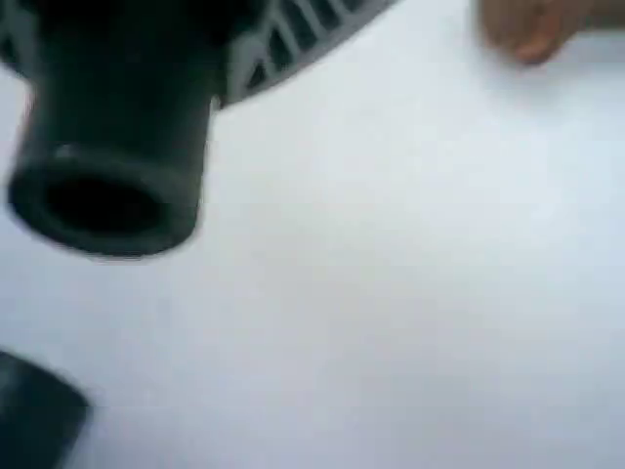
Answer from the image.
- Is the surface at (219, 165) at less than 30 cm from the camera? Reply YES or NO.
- YES
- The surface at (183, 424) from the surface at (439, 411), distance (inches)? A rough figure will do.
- Roughly 5 in in a straight line.
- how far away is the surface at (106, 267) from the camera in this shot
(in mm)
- The depth is 208 mm.
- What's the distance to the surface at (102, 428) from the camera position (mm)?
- I'd say 240 mm.
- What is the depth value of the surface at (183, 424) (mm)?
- Depth: 228 mm.
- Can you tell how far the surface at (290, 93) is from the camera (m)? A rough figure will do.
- Approximately 0.17 m.
